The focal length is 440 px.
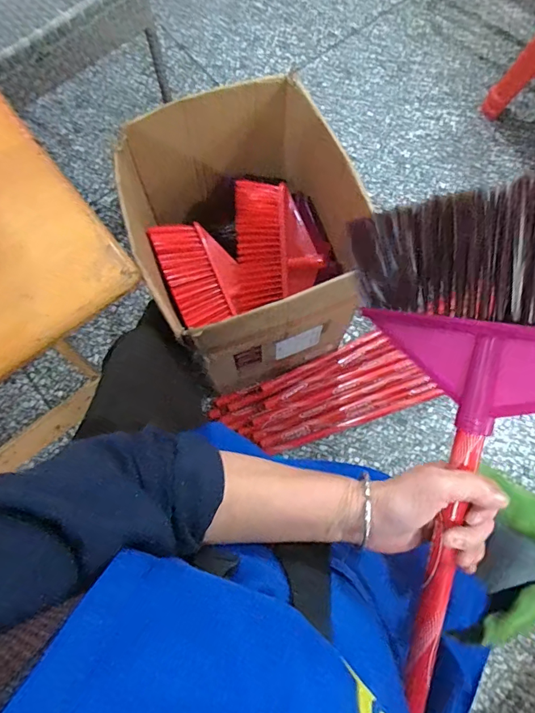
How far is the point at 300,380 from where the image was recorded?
1.046 metres

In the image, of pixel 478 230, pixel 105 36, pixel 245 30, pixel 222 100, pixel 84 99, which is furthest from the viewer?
pixel 245 30

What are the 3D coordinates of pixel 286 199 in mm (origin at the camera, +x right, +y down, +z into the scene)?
(37, -298, 832)

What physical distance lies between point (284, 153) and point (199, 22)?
2.245 feet

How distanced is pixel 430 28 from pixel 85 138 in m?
1.035

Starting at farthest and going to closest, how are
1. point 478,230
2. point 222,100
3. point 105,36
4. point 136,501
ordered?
point 105,36, point 222,100, point 478,230, point 136,501

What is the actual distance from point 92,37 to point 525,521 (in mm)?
1040

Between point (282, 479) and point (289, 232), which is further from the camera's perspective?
point (289, 232)

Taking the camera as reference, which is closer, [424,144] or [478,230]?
[478,230]

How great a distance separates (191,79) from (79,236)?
1.034m

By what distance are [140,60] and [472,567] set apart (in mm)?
1363

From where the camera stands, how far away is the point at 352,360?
42.04 inches

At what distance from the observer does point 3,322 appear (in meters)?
0.407

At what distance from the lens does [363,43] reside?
1.266 meters

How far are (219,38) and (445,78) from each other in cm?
65.7

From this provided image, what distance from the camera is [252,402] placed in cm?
104.3

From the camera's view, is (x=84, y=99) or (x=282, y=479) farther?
(x=84, y=99)

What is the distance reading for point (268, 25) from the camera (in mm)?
1258

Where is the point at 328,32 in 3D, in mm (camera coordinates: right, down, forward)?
(177, -947, 1271)

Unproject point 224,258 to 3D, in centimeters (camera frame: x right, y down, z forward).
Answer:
(-8.6, -19.8, 88.6)

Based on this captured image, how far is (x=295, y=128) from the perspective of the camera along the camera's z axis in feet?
2.691

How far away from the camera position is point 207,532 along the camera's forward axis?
1.056 feet

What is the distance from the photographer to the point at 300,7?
1272 millimetres
